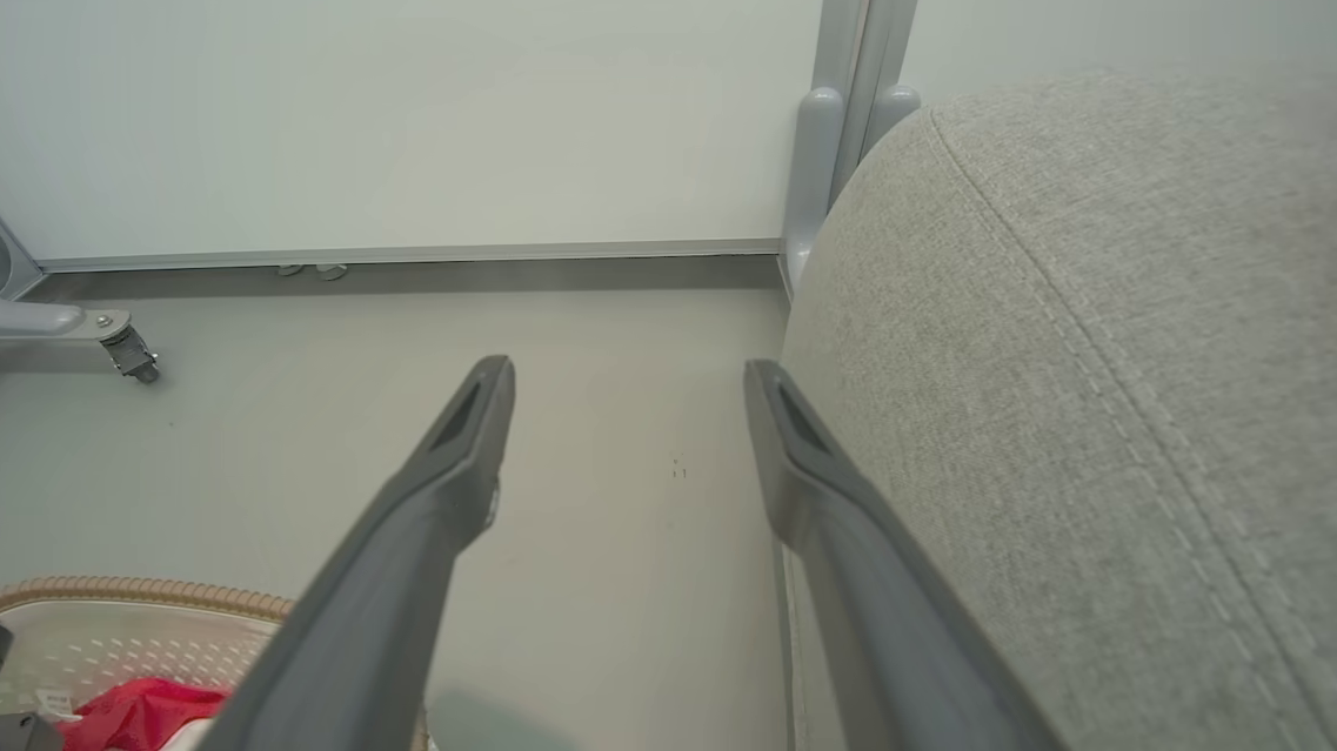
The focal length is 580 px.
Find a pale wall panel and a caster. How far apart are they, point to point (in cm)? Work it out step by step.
Pale wall panel: at (385, 82), depth ≈ 54.0 cm
Caster: at (128, 355), depth ≈ 60.2 cm
Difference in the image plane ≈ 40.1 cm
Depth difference = 60.2 - 54.0 = 6.2 cm
Total distance = sqrt(difference in the image plane^2 + depth difference^2) = sqrt(40.1^2 + 6.2^2) = 40.6 cm
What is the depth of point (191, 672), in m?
0.337
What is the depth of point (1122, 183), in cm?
16.5
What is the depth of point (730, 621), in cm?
40.2
